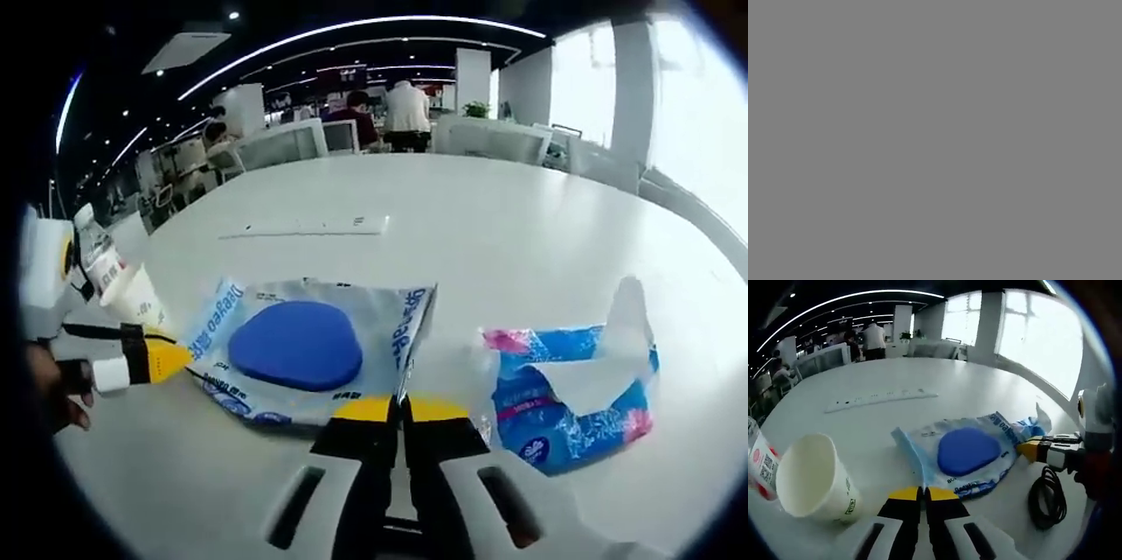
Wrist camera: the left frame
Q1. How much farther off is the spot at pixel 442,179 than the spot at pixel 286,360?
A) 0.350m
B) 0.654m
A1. A

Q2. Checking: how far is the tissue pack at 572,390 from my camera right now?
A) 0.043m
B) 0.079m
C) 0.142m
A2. B

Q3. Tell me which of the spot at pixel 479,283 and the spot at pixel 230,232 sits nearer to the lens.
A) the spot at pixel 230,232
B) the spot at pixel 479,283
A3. B

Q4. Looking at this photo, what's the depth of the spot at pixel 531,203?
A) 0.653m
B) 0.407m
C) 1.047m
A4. B

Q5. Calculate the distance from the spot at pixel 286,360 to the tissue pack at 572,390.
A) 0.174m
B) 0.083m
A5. A

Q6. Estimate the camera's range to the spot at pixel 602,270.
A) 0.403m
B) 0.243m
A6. B

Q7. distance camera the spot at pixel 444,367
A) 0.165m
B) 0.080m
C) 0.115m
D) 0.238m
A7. A

